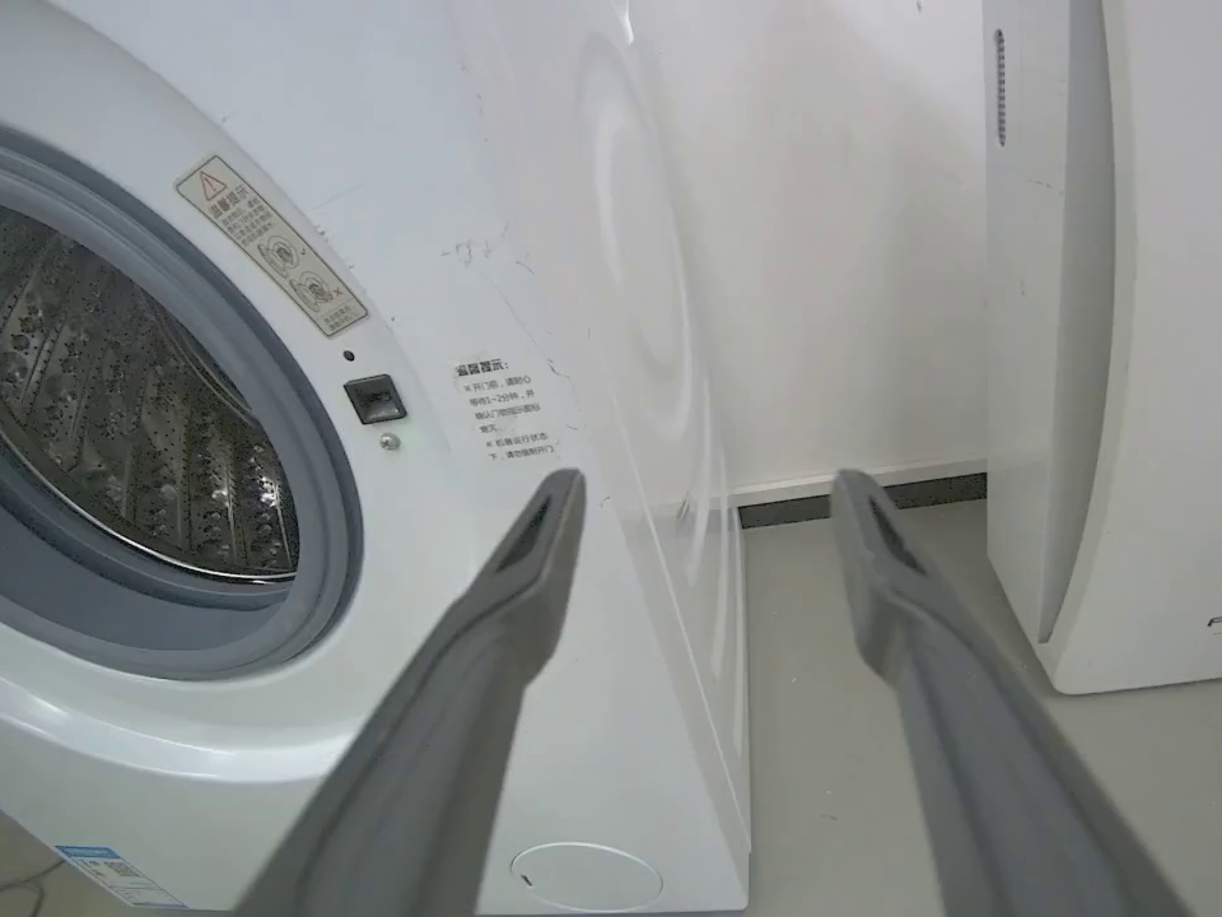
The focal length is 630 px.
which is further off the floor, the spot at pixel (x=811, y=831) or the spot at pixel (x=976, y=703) The spot at pixel (x=976, y=703)
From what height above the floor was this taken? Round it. 58 centimetres
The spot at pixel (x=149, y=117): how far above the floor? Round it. 62 centimetres
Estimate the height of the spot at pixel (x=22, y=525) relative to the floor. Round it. 42 centimetres
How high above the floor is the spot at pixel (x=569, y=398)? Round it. 48 centimetres
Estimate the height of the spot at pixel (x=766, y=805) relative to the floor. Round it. 0 centimetres
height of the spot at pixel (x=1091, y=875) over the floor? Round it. 52 centimetres
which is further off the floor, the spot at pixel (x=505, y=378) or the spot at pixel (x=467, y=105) The spot at pixel (x=467, y=105)
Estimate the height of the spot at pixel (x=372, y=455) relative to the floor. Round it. 46 centimetres
